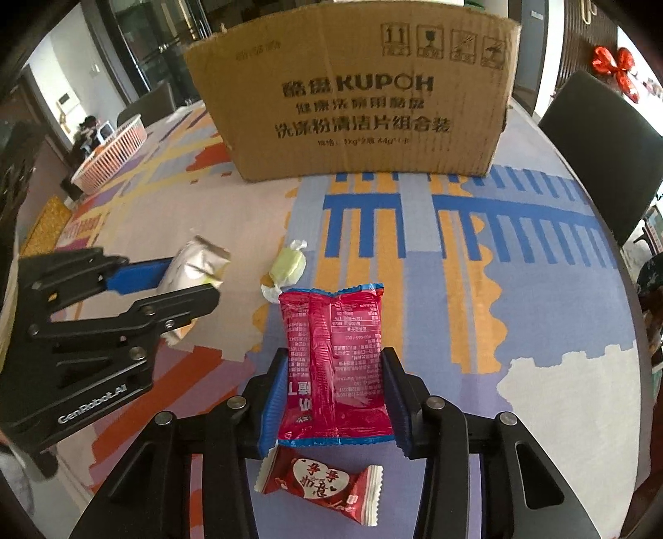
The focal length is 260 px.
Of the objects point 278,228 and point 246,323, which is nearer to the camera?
point 246,323

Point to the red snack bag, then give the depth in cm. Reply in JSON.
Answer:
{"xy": [335, 360], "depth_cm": 10.7}

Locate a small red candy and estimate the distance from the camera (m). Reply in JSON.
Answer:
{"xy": [323, 482], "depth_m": 0.094}

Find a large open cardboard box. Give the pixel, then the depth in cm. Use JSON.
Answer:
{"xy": [353, 95], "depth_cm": 13.9}

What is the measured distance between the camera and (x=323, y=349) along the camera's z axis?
10.9 centimetres

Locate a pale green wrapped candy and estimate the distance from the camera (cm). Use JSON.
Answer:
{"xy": [287, 265], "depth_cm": 16.3}

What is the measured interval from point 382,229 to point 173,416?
16.5 cm

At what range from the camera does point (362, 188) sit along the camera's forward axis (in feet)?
0.659

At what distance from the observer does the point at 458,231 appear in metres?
0.168

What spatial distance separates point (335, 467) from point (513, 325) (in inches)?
5.26

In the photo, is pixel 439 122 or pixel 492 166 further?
pixel 492 166

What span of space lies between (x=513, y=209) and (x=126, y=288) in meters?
0.285

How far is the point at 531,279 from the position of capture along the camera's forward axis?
140mm

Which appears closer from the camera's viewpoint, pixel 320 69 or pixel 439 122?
pixel 320 69

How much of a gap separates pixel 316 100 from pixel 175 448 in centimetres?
20.3

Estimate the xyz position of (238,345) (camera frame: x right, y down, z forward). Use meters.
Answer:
(-0.062, 0.038, 0.153)

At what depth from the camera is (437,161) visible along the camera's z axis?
0.183 metres

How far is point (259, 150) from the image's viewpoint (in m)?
0.190

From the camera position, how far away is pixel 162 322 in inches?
3.74

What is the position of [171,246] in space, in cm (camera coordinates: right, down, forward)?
(-15.9, -3.8, 21.0)

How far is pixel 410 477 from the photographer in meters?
0.102
